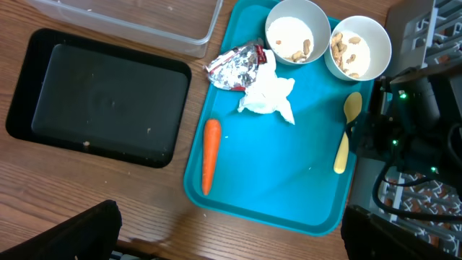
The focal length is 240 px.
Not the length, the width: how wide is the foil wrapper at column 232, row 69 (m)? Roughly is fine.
Approximately 0.07 m.
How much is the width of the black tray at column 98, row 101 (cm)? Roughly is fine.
Approximately 27 cm.
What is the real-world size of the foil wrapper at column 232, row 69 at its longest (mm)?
Approximately 104 mm.
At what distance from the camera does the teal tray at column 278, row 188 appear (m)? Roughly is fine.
Approximately 0.44 m.
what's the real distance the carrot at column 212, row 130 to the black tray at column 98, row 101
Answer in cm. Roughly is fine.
Approximately 21 cm.
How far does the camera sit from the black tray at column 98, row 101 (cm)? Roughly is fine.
Approximately 42 cm.
